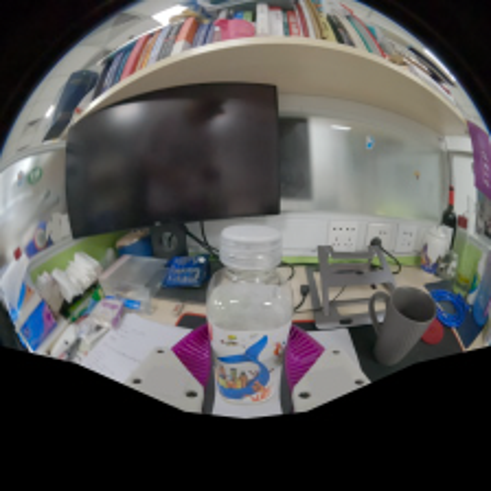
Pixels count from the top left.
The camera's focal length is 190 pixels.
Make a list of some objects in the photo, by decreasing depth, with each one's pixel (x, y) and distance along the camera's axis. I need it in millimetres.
- gray laptop stand: [332, 275]; 363 mm
- black monitor: [183, 154]; 355 mm
- white paper sheet: [119, 354]; 220 mm

